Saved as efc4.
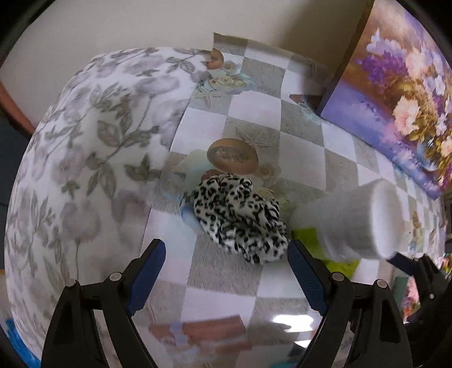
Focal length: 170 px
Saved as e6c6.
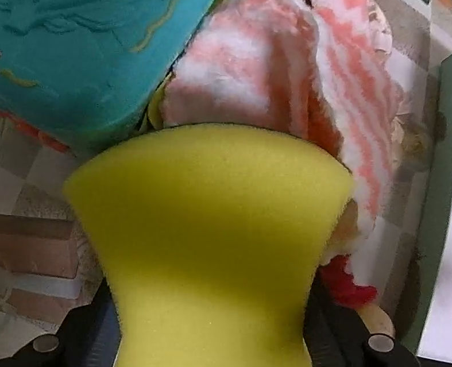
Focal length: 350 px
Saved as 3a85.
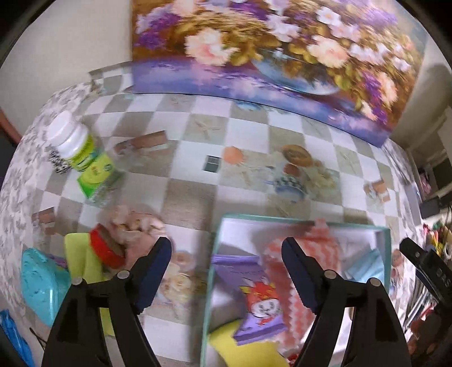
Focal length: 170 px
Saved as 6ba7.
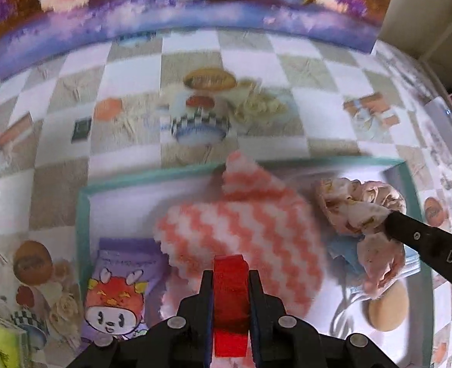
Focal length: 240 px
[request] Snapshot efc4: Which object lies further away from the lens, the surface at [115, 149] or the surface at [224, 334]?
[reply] the surface at [115, 149]
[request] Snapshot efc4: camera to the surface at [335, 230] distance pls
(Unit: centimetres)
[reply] 9.3 cm
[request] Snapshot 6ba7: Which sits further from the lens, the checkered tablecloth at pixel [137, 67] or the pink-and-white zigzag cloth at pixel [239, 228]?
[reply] the checkered tablecloth
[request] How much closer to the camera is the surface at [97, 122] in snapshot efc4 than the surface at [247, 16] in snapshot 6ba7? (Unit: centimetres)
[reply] 8.0 cm
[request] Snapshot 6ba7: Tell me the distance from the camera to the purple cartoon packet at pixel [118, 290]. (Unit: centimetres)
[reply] 11.2 cm
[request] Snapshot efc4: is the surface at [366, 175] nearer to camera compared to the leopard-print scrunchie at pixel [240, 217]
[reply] no
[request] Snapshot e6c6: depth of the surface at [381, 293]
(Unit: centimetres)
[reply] 18.2 cm
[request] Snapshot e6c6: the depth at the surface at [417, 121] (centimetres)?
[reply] 21.0 cm
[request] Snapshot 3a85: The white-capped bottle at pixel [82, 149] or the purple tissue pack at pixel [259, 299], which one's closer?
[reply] the purple tissue pack
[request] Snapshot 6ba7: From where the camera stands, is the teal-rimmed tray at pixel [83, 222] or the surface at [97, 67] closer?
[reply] the teal-rimmed tray at pixel [83, 222]
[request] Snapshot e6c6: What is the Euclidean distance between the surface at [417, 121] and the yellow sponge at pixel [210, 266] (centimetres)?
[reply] 18.9 cm
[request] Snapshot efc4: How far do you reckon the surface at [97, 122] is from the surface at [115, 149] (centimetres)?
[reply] 6.4 cm
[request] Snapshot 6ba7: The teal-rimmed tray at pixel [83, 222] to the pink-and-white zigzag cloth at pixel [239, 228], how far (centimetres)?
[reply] 10.8 cm
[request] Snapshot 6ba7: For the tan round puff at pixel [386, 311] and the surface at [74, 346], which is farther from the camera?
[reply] the tan round puff at pixel [386, 311]
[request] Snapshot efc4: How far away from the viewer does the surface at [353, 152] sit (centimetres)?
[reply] 20.5 cm
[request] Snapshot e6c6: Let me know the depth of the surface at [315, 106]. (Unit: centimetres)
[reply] 10.6 cm
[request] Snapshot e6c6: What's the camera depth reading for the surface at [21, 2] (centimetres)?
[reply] 7.7 cm
